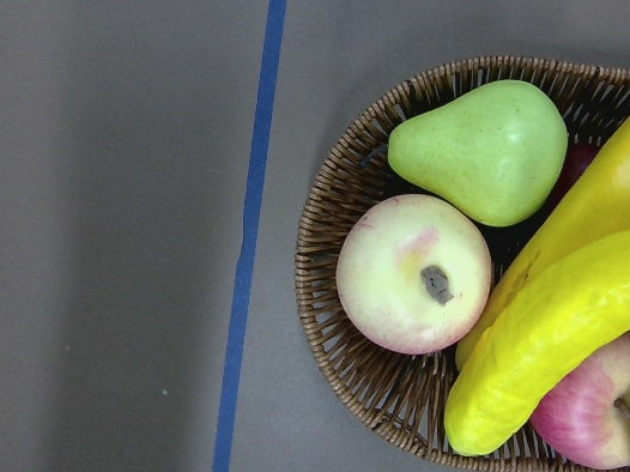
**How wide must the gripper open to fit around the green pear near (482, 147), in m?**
I'd put it at 0.072 metres.

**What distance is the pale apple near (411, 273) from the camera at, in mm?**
Looks like 265 millimetres.

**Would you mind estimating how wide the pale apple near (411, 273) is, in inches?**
Close to 3.0 inches.

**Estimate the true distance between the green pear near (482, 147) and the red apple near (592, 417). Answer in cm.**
Looks like 14.4 centimetres.

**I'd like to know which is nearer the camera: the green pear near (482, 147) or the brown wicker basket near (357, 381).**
The green pear sits closer.

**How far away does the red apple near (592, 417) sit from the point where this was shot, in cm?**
Maybe 27.2 centimetres.

